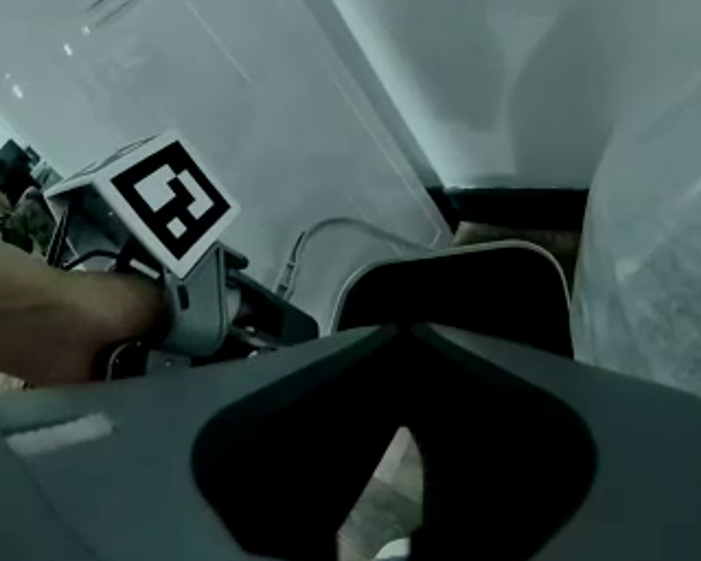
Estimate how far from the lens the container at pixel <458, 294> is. 34.3 centimeters.
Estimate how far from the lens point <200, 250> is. 17.4 centimeters.
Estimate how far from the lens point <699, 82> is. 14.7 centimeters.
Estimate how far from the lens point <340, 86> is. 31.3 centimeters.
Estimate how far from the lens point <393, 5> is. 24.1 centimeters.
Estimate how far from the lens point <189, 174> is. 17.6 centimeters.
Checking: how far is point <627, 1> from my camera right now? 12.9 centimeters.
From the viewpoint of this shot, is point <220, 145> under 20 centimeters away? No.
